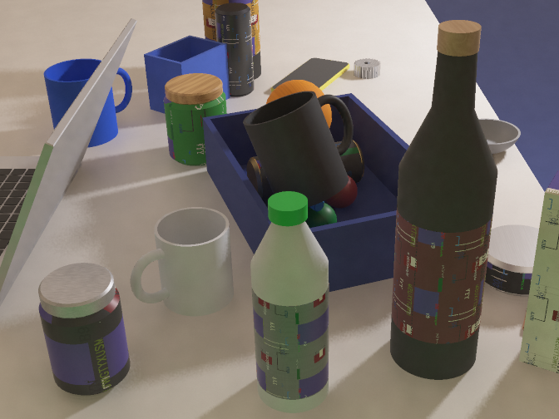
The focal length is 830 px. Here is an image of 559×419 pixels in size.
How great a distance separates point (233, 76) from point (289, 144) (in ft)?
1.526

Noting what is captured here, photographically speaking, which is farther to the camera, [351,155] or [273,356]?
[351,155]

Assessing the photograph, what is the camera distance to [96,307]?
2.191ft

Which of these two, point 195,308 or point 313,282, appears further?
point 195,308

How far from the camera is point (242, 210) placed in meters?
0.907

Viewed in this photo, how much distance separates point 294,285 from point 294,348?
6.1cm

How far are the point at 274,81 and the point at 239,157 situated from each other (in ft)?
0.984

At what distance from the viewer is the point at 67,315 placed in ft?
2.173

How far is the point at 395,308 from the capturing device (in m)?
0.714

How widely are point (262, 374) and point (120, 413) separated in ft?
0.412

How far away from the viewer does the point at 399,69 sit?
1348 millimetres

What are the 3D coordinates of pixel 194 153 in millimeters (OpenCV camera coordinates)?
(-110, -72, 1061)

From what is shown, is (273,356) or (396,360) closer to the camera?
(273,356)

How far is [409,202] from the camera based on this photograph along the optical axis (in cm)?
64.7

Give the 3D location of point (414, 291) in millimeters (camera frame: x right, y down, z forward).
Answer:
(111, 67, 681)

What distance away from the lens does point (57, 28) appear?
1.598 metres

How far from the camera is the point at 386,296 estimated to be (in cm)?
82.2
